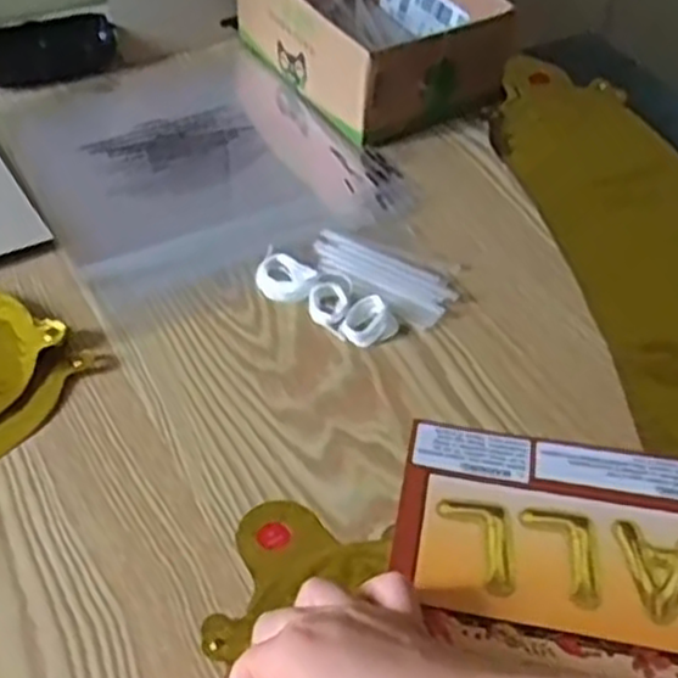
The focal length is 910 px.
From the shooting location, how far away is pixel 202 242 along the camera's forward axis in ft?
1.884

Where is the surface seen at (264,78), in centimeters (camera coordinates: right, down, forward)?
(-5.8, -20.3, 72.6)

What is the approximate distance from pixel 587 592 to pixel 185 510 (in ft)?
0.616

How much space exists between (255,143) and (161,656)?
39.2 centimetres

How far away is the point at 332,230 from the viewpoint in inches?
22.58

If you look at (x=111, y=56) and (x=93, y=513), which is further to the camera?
(x=111, y=56)

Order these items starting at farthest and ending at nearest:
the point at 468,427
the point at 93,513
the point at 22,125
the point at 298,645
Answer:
the point at 22,125 > the point at 468,427 > the point at 93,513 > the point at 298,645

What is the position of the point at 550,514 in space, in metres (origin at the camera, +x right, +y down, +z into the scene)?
(0.100, 0.083, 0.431)

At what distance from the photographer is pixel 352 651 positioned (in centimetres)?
31.1

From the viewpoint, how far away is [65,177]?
0.611 meters

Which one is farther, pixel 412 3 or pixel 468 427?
pixel 412 3

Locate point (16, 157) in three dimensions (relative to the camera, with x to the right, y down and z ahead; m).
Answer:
(-0.219, -0.122, 0.619)

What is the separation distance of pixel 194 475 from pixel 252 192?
0.238 metres

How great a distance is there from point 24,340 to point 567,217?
34.4 centimetres

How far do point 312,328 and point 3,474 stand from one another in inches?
7.21

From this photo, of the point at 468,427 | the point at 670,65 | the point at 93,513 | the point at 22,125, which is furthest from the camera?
the point at 670,65

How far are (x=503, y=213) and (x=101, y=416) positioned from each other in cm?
29.3

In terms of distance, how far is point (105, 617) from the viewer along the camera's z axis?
38.6 centimetres

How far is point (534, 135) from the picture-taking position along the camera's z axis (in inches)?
25.86

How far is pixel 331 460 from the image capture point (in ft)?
1.482

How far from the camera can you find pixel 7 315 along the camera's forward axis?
50.2 centimetres

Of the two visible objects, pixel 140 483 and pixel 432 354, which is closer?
pixel 140 483

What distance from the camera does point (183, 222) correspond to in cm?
59.0
